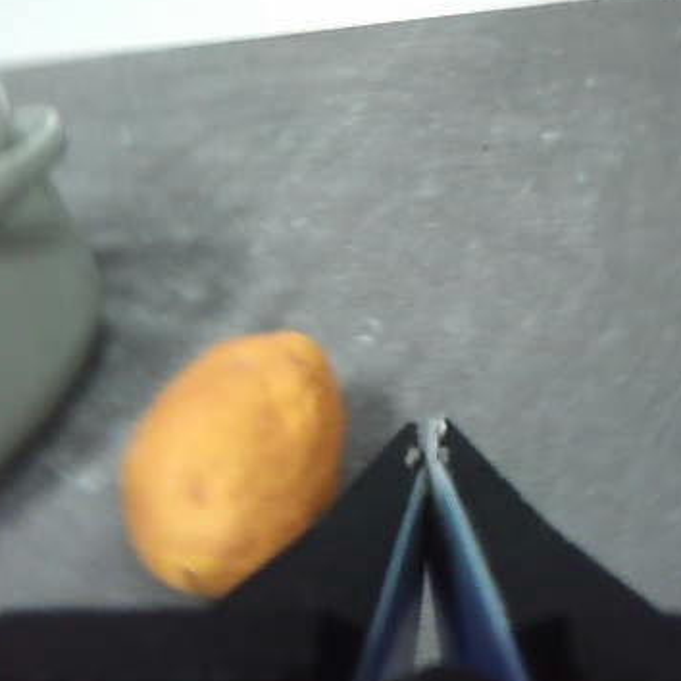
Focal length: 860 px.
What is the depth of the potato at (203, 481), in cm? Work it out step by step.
Real size: about 8.1 cm
Edges: (128, 541), (336, 376)
Size in the image = sqrt((336 - 128)^2 + (541 - 376)^2) = 265 px
Depth = focal length * real size / size in the image = 860 * 8.1 / 265 = 26.3 cm
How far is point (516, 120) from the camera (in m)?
0.547
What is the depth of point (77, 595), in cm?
29.0
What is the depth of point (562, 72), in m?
0.603
